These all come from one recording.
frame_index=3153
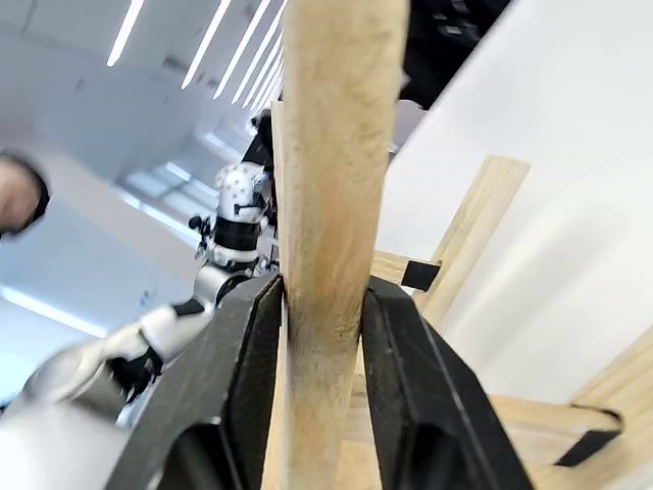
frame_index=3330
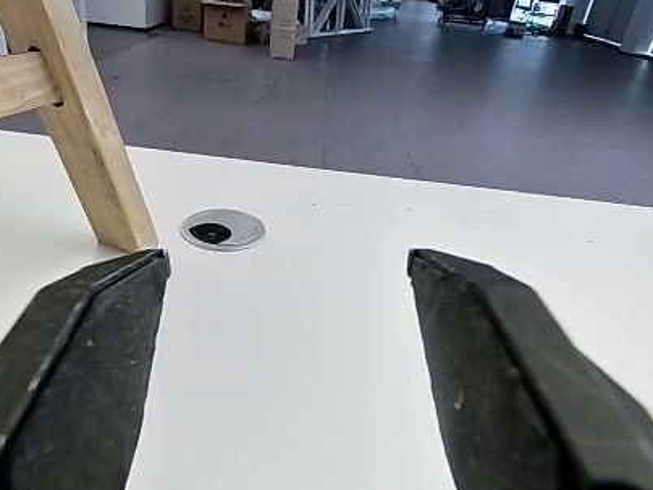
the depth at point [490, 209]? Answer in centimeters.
41.5 centimeters.
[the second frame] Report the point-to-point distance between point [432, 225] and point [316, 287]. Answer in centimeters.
Somewhere around 12.6 centimeters.
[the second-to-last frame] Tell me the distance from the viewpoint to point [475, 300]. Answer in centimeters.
Point [475, 300] sits about 28.7 centimeters away.
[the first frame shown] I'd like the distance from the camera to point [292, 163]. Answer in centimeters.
Approximately 7.0 centimeters.
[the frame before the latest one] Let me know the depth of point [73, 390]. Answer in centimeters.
That's 31.2 centimeters.
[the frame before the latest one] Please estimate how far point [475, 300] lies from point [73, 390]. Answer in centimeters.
Around 40.5 centimeters, point to point.
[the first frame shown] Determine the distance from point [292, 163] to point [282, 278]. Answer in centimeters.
Roughly 3.5 centimeters.
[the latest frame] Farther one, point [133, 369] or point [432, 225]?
Point [432, 225] is further away.
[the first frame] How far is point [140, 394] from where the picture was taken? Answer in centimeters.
About 35.7 centimeters.
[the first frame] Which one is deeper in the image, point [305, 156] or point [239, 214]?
Point [239, 214], I'd say.
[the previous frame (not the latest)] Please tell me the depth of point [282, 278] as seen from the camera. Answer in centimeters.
9.1 centimeters.
